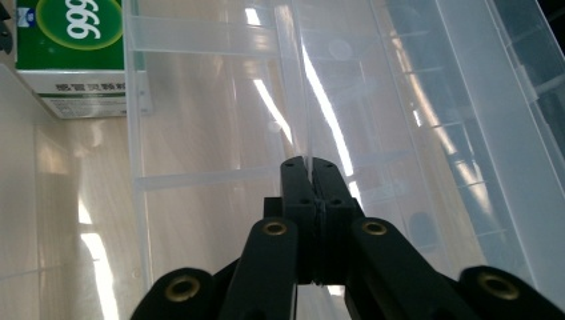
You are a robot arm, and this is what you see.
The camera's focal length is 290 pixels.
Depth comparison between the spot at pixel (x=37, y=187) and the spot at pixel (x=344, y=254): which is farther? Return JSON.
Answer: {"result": "spot at pixel (x=37, y=187)"}
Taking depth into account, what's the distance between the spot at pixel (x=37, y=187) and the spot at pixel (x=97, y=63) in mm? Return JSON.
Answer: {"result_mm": 120}
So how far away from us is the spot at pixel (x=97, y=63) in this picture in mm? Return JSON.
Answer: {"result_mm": 207}
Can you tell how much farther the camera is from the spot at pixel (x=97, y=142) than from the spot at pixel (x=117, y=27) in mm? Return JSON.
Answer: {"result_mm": 46}
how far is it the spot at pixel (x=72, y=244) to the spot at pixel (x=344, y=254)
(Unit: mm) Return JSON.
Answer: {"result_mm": 250}
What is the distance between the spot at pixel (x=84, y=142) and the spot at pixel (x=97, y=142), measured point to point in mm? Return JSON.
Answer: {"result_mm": 10}
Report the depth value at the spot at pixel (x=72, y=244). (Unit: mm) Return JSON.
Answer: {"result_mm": 237}
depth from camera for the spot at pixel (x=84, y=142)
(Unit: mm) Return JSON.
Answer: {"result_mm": 259}
